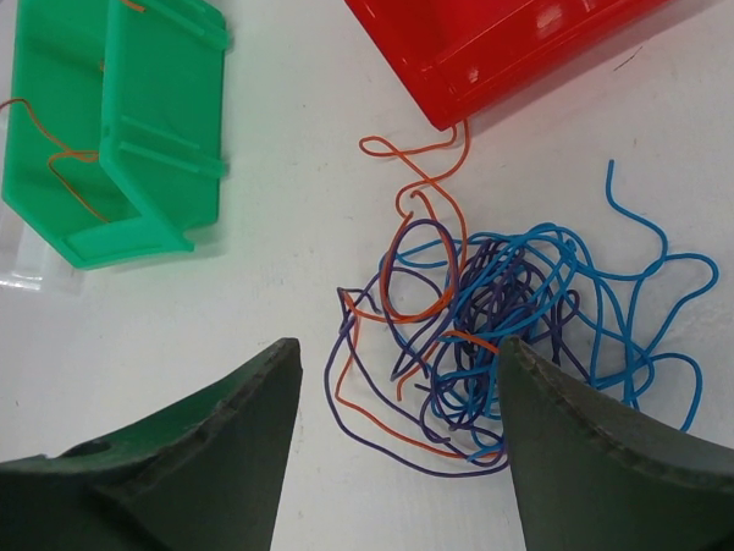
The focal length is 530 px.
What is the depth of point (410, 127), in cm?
27.4
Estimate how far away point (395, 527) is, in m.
0.254
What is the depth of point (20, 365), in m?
0.459
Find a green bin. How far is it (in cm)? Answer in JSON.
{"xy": [116, 62], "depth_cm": 27.8}
